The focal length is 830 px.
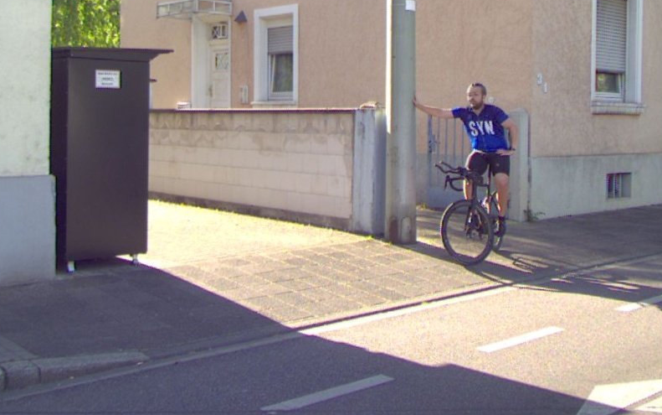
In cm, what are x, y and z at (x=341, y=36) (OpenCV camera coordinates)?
(18, -297, 1494)

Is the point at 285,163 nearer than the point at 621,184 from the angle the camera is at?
Yes

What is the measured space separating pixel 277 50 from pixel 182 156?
4709 mm

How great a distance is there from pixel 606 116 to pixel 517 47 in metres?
2.30

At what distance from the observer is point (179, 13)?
1805 cm

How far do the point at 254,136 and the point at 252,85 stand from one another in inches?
215

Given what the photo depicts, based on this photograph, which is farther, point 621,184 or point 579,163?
point 621,184

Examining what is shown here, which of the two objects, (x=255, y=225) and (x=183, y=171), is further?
(x=183, y=171)

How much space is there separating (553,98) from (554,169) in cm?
103

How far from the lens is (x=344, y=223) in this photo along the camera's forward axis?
34.0 feet

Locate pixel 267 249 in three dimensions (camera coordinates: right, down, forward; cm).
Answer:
(-67, 42, 869)

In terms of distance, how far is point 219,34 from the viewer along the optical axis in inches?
707

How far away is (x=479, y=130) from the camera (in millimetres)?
9715

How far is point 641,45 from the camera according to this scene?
14.6 m

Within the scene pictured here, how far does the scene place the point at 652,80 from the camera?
585 inches

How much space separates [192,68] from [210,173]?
21.5 feet

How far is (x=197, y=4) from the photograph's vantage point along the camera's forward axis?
16425 mm

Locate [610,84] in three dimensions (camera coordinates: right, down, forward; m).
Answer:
(4.75, -2.04, 14.58)

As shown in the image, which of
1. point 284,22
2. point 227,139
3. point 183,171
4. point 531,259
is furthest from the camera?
point 284,22

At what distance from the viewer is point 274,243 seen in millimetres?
9002

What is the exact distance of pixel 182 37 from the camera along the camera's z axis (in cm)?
1846

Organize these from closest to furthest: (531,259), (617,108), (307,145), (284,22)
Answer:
(531,259) → (307,145) → (617,108) → (284,22)

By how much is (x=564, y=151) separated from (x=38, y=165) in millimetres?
8416
